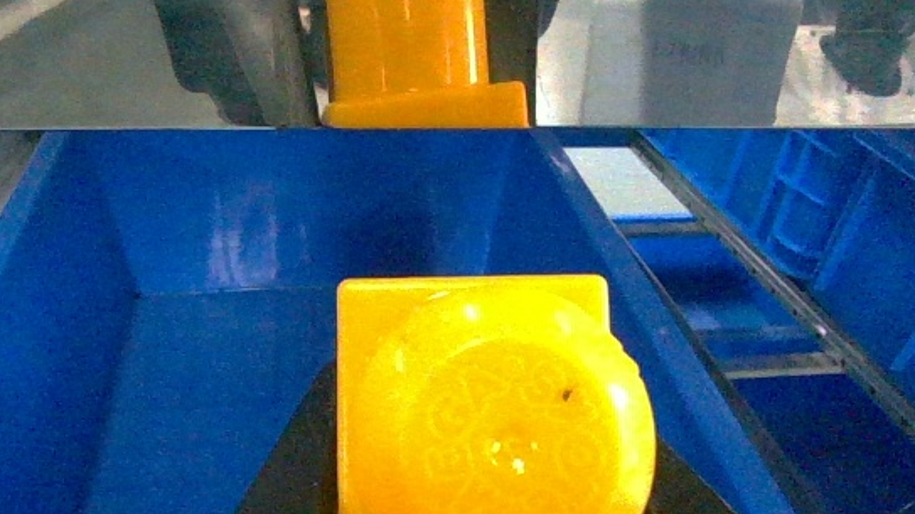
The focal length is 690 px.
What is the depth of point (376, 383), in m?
0.068
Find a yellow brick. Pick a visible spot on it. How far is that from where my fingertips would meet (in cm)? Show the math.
Where the fingertips would meet: pixel (456, 391), depth ≈ 10.0 cm
Yellow brick: pixel (486, 465), depth ≈ 6.3 cm
Forward = object depth - fingertip depth = 6.3 - 10.0 = -3.7 cm
Right of the fingertips ≈ 0.0 cm
Down from the fingertips ≈ -0.1 cm
Total distance = √(forward² + right² + down²) = √((-3.7)² + 0.0² + (-0.1)²) = 3.7 cm
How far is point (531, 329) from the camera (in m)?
0.068
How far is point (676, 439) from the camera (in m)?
0.302
